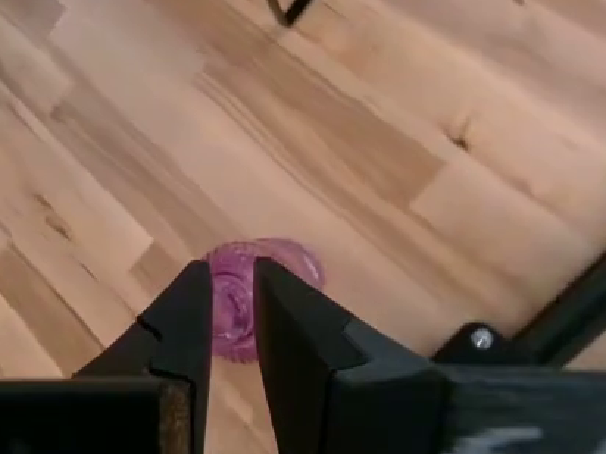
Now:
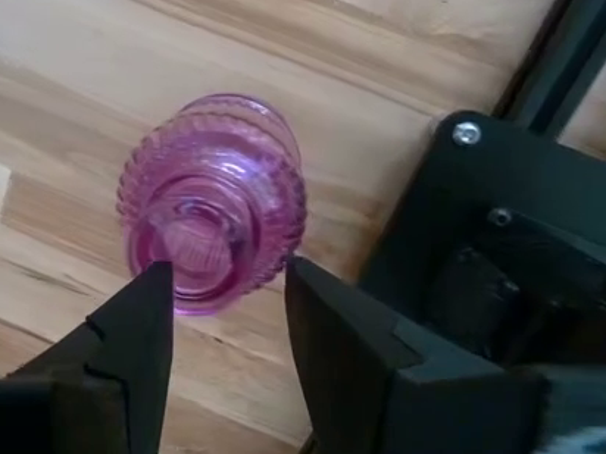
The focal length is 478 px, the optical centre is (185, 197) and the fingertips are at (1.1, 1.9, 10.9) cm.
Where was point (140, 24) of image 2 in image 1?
[277, 180]
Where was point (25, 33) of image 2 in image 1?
[201, 158]
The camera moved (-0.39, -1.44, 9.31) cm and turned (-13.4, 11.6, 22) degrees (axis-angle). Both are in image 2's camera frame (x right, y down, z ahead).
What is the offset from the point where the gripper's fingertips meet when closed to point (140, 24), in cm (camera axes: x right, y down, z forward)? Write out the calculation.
Match in image 1: (277, 180)
Lens distortion: small
Corrected for the turn = (277, 180) rotated by (13.4, -11.6, -22) degrees = (148, 53)
Disparity in y = 53 - 24 = 29 px
Pixels from centre = 53 - 197 = -144 px
Depth = (focal length * move down - pixels from centre * move ahead) / disparity = (478 * (-1.44) - (-144) * 9.31) / 29 = (-688.32 - (-1340.64)) / 29 = 652.32 / 29 = 22.5 cm
Right of the camera = (x - centre x) * depth / focal length = (140 - 185) * 22.5 / 478 = -2.1 cm
Down from the camera = (y - centre y) * depth / focal length = (24 - 197) * 22.5 / 478 = -8.1 cm
Offset = (right, down, depth) - fingertips = (-2.1, -8.1, 22.5) - (1.1, 1.9, 10.9) = (-3.2, -10.0, 11.6) cm
Between the fingers? no
